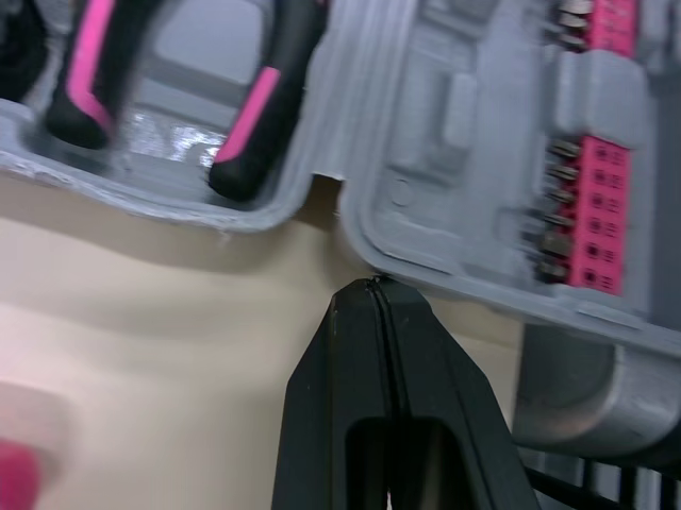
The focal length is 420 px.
**Where along the depth axis is the surface at column 197, row 126, counting from the camera? Reply in plain English.**
Along the camera's viewing axis, the surface at column 197, row 126 is 11.0 cm out.

**Where along the depth axis is the surface at column 638, row 275, counting from the camera? Reply in plain English.**
Along the camera's viewing axis, the surface at column 638, row 275 is 11.8 cm out.

**Where along the depth axis is the surface at column 411, row 191, counting from the camera? Reply in plain English.**
Along the camera's viewing axis, the surface at column 411, row 191 is 11.1 cm out.

